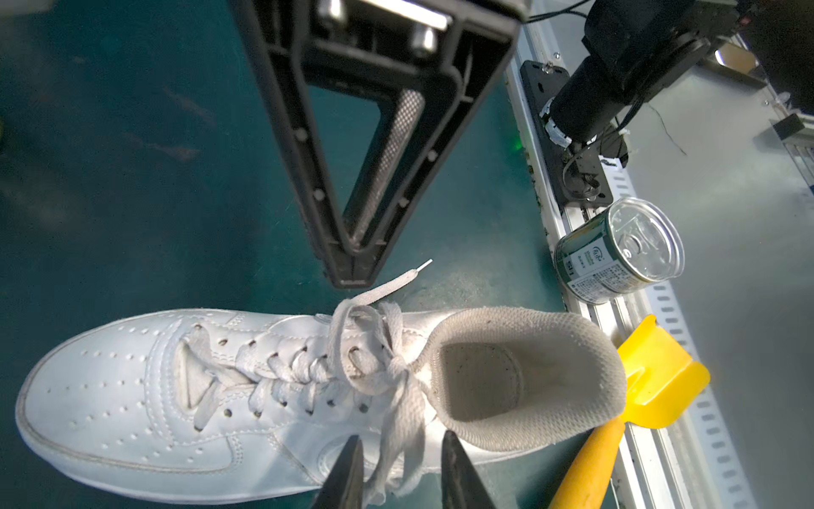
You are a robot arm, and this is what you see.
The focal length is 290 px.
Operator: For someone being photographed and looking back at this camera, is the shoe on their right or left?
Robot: Right.
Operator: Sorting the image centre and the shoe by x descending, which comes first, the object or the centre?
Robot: The centre.
